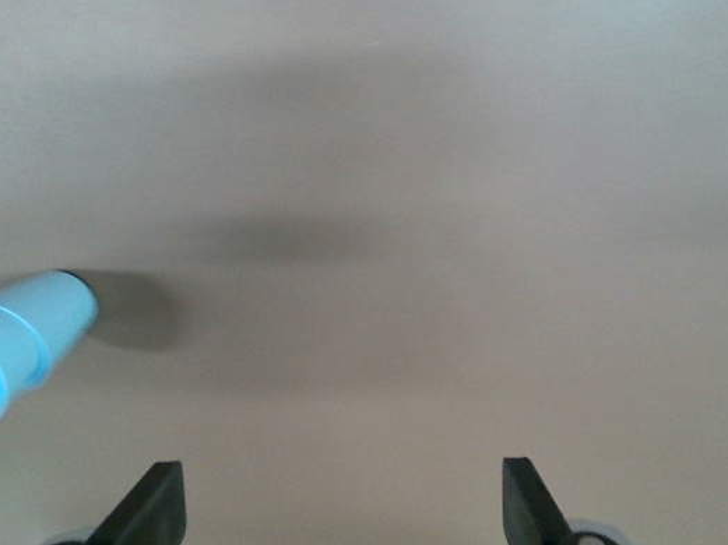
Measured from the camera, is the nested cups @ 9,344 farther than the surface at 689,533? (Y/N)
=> N
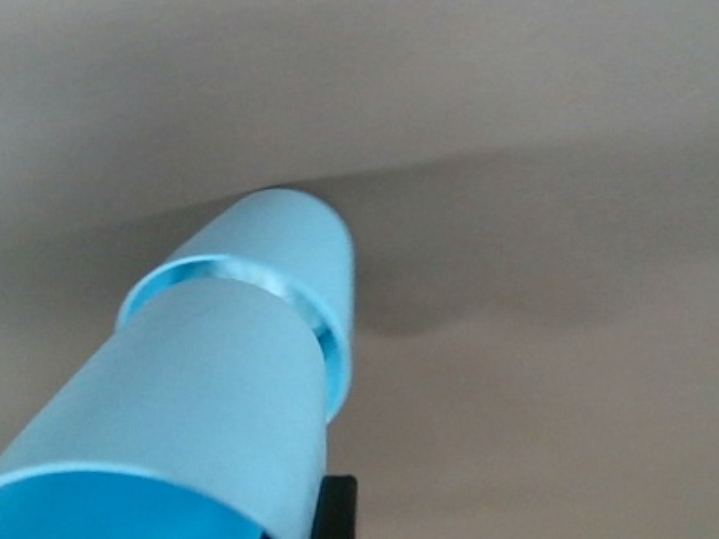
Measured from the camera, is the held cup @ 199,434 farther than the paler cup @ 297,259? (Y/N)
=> N
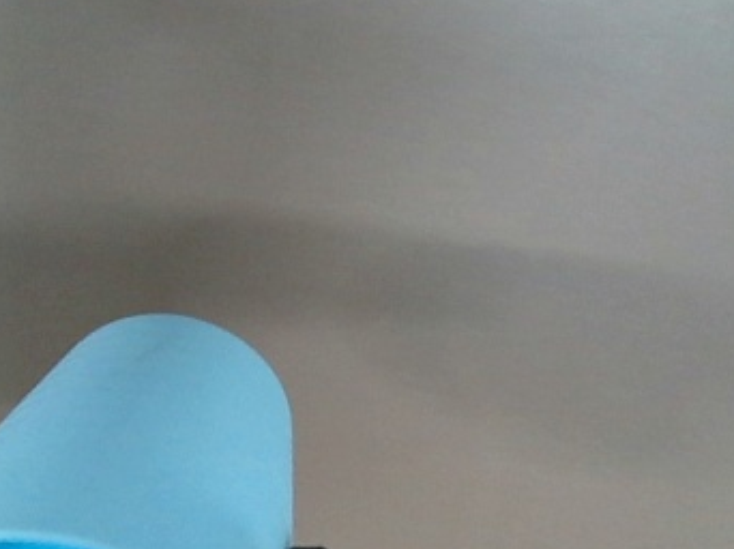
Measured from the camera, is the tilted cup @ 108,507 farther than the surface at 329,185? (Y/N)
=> N
